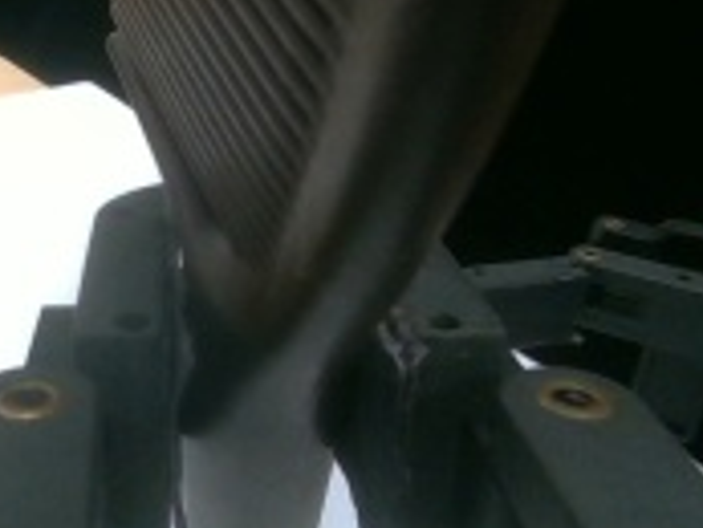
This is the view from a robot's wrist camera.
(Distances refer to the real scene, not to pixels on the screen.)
Straight-line distance, point (627, 136) to point (696, 58): 10 centimeters.
In the depth comparison of point (627, 136) and point (46, 6), the closer one is point (627, 136).
Looking through the camera, point (631, 87) is about 102 centimeters away.
The z-distance from the camera to point (306, 485) is 10 centimeters.
The camera is separated from point (696, 58) by 99 centimeters.
The scene depth at point (160, 213) is 11 centimeters.
From the viewpoint of this photo, point (672, 188) is 103 centimeters away.
The real-world distance between point (631, 87) and point (306, 485) is approximately 99 centimeters.
